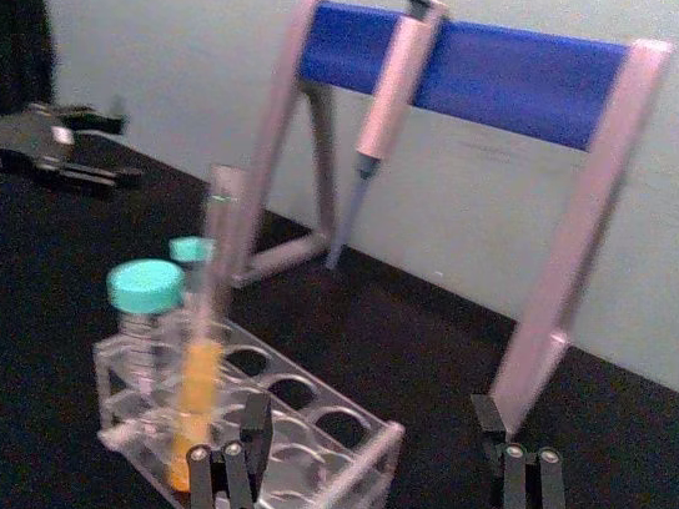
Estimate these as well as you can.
How far into the scene is the rack located at (326, 477), counting from the camera in cm? Reply in plain English. -> The camera is 22.5cm from the rack located at (326, 477).
Estimate depth: point (566, 438). (Unit: cm) Reply in plain English. -> 36.2cm or so.
Which lies at the greater depth: point (501, 241) or the tube located at (205, 329)? Reply in plain English. -> It would be point (501, 241).
Calculate the distance from the rack located at (326, 477) to the tube located at (205, 329). (Unit: cm) Reply in plain English. -> Just about 9.5cm.
Roughly how far is point (9, 402) from point (566, 438) in the actual scene in cm? Reply in plain English. -> It comes to 38.9cm.
i need the depth for point (261, 346)
(Unit: cm) Reply in plain English. -> Its depth is about 30.0cm.
the depth at point (608, 285) in cm? Reply in plain English. -> Depth: 44.4cm.
